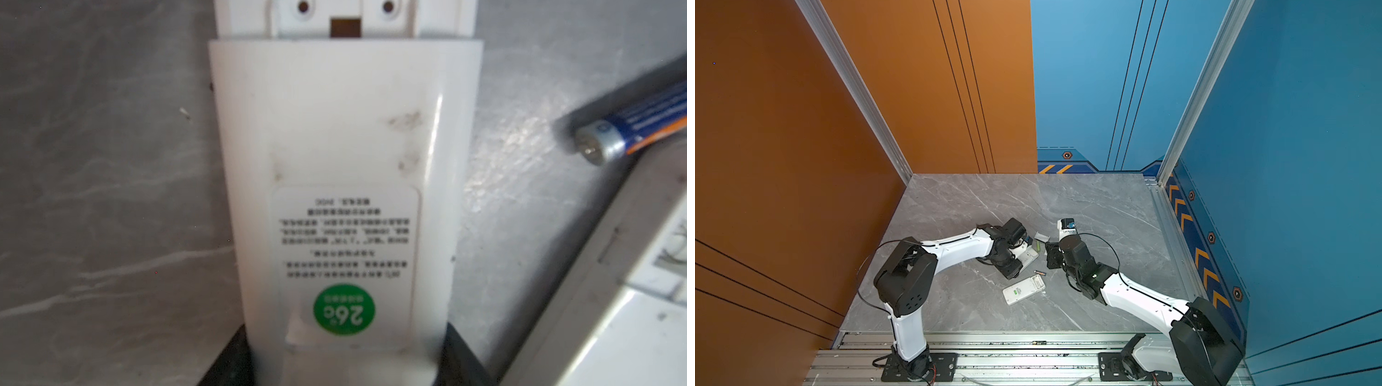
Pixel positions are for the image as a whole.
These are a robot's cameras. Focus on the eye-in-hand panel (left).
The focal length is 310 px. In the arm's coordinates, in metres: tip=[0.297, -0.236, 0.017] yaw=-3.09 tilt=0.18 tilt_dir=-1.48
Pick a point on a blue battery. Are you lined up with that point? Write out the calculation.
Blue battery: pixel (686, 98)
Going straight down, the gripper lands at: (344, 343)
Error right in the image ≈ 0.079 m
Error up in the image ≈ 0.069 m
Image right, in the arm's axes = (cos(yaw), sin(yaw)) = (cos(-3.09), sin(-3.09)) = (-0.999, -0.052)
Image up, in the arm's axes = (-sin(yaw), cos(yaw)) = (0.052, -0.999)
Move = error right × image right + error up × image up = 0.079 × (-0.999, -0.052) + 0.069 × (0.052, -0.999) = (-0.075, -0.073) m
Target = tip + move = (0.297, -0.236) + (-0.075, -0.073) = (0.222, -0.309) m
Length of the move = √((-0.075)² + (-0.073)²) = 0.105 m
Lined up (within 0.02 m)? 0.105 ≥ 0.02, so no
